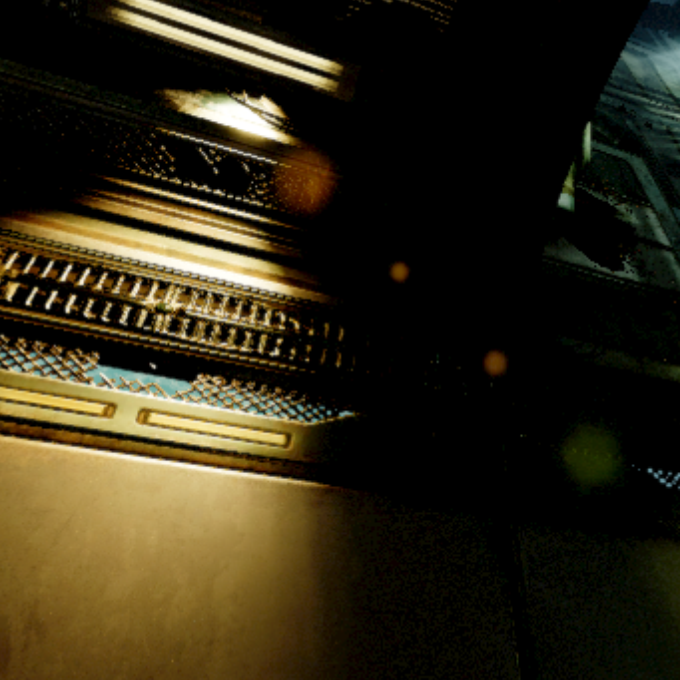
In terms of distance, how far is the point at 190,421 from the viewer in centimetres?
297

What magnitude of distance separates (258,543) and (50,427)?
0.97 meters

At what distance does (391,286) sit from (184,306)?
126 cm

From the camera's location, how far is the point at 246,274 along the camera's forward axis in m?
3.74

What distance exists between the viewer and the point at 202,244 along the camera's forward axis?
382 cm

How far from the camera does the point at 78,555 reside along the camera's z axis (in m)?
2.54

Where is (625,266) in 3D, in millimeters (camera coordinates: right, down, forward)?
(2354, -614, 4940)

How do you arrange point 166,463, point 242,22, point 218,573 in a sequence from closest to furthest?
point 218,573 → point 166,463 → point 242,22

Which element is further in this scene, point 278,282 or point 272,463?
point 278,282

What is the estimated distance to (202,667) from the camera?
238 centimetres

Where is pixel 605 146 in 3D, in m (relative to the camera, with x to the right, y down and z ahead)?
(2.90, -2.13, 6.53)

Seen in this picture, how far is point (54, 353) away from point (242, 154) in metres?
1.57

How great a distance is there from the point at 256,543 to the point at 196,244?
1818mm

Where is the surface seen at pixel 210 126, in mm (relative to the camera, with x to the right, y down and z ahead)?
(-744, -1278, 3902)

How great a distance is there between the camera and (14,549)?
2508mm

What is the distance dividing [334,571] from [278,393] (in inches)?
37.9

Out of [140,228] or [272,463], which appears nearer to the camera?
[272,463]

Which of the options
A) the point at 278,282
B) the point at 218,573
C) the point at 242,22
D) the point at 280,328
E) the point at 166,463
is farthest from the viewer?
the point at 242,22

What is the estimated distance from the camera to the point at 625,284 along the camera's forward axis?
4756mm

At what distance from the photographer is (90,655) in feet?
7.67

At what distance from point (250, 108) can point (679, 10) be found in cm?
1437

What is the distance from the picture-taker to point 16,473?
2693 mm
